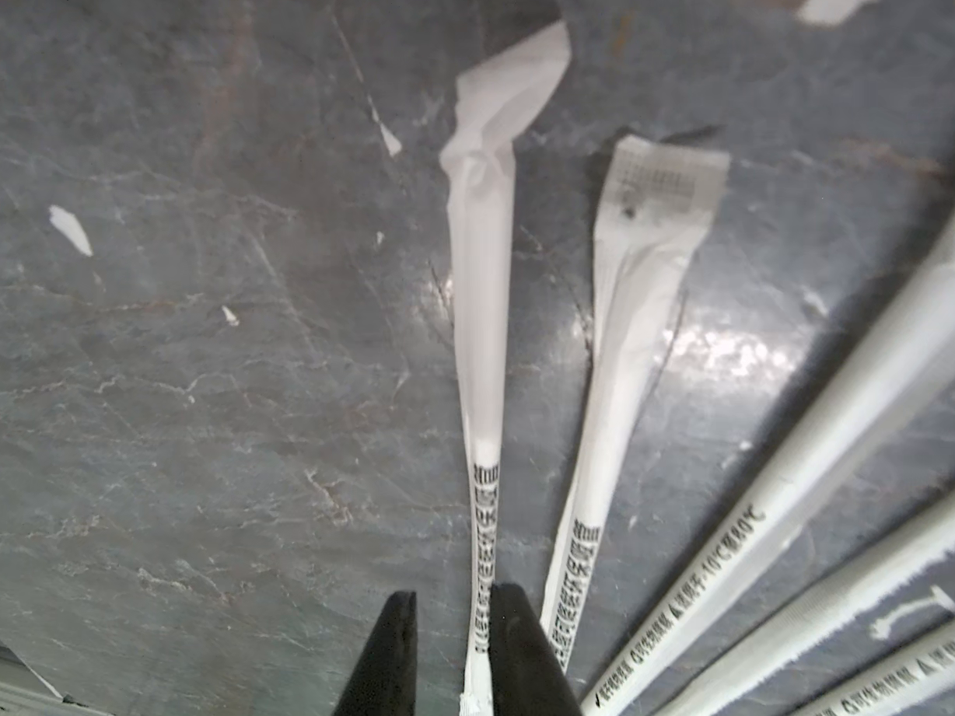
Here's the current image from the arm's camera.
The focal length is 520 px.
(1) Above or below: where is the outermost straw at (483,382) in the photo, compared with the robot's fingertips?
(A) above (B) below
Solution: A
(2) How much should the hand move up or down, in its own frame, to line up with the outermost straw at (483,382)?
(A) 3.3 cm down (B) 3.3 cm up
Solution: B
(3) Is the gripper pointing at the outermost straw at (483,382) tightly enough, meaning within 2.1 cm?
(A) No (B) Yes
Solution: A
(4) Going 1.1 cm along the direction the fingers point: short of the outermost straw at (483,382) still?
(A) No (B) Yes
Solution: B
